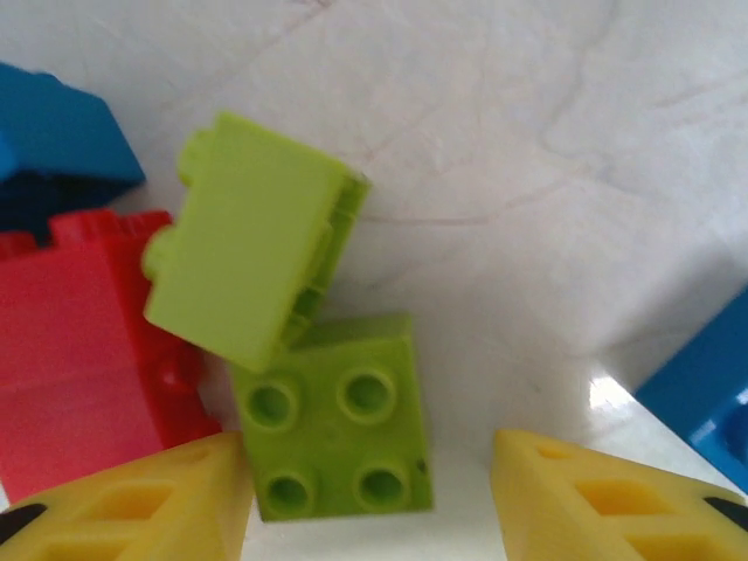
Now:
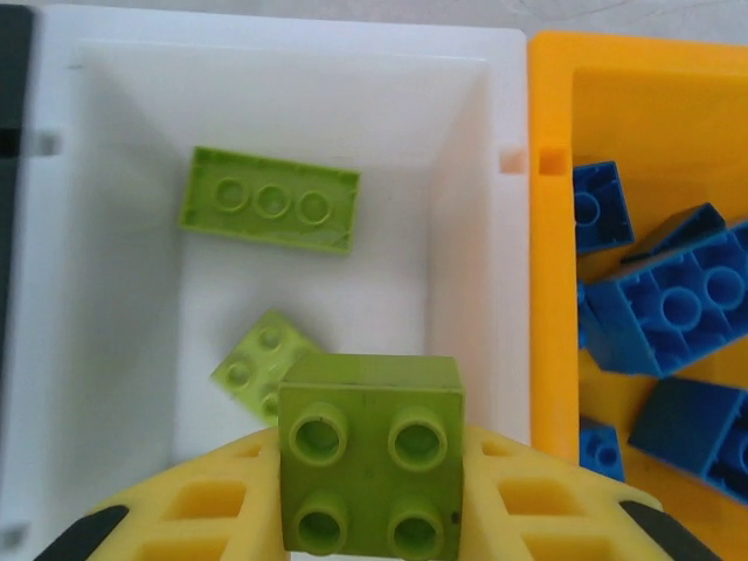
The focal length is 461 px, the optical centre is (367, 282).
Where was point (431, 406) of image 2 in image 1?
moved
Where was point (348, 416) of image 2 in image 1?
moved
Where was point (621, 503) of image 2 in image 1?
on the gripper
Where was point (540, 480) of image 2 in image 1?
on the gripper
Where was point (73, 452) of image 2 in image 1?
out of view
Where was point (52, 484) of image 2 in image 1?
out of view
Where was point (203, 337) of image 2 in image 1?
out of view
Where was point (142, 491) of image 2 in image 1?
on the gripper
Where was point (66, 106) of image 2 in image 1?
out of view
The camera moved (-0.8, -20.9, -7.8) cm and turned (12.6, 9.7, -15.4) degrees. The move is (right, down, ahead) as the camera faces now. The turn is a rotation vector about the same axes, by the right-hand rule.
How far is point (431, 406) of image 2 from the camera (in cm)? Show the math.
Same point in image 1: it moved, so can't triangulate
Depth by eye ≈ 7.2 cm
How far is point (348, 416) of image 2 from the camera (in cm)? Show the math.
Same point in image 1: it moved, so can't triangulate
Depth by eye ≈ 7.3 cm
